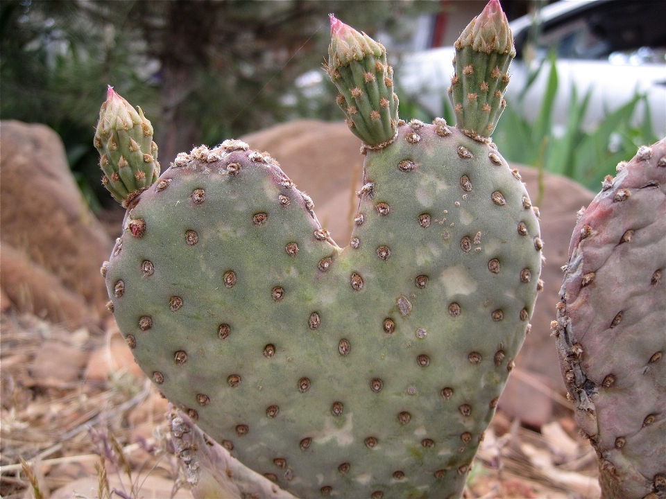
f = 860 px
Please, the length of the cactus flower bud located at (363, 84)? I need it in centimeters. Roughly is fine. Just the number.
4
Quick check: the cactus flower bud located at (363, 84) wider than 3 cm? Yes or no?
no
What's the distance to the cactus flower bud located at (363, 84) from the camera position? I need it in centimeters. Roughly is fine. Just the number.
22
